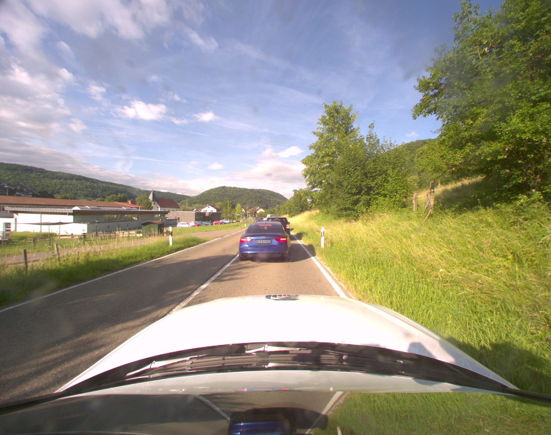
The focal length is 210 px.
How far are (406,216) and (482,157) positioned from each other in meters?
4.98

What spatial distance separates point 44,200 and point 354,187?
268ft

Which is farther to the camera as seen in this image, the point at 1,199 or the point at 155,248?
the point at 1,199

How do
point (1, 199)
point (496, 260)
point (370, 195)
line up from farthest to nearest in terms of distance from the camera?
point (1, 199) > point (370, 195) > point (496, 260)

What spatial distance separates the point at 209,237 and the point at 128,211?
169ft

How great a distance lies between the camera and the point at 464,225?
661 cm

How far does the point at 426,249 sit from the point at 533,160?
13.3ft

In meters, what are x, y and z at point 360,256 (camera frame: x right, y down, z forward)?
(2.48, 1.23, 6.34)

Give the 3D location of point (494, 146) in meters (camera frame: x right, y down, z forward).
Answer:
(5.24, -1.67, 5.02)

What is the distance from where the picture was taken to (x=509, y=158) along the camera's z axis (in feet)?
20.1

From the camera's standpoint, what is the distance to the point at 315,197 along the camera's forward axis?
2693 centimetres

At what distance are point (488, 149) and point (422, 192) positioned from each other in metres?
61.7

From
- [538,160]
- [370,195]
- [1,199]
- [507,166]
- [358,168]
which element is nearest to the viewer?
[538,160]

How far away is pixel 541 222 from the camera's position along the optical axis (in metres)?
4.89

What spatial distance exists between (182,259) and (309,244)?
20.1 ft

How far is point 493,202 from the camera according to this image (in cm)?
676

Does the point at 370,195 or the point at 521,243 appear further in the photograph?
the point at 370,195

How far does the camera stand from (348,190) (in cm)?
1656

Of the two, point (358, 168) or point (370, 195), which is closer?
point (358, 168)

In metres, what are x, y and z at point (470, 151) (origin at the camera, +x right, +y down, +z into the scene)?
(5.22, -1.75, 5.64)

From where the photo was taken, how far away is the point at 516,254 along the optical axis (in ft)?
13.4

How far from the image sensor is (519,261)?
12.7 ft

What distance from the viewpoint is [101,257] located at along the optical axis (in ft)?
22.3
